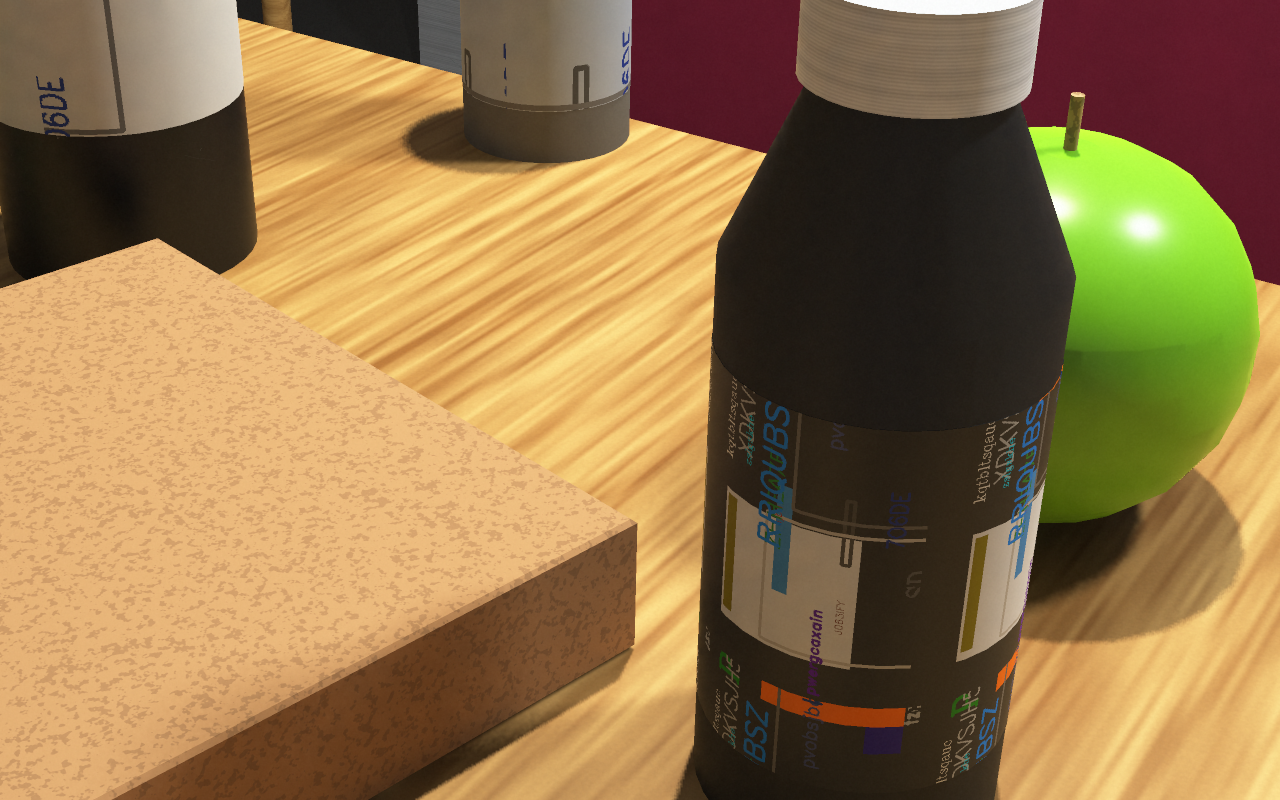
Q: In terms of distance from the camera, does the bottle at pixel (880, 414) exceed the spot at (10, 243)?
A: no
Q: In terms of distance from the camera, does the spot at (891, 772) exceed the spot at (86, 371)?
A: no
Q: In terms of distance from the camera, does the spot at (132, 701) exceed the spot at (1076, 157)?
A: no
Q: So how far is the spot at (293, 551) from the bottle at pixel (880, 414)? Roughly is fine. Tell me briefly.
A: approx 107 millimeters
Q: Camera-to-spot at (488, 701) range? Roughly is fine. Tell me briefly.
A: Around 288 millimeters.
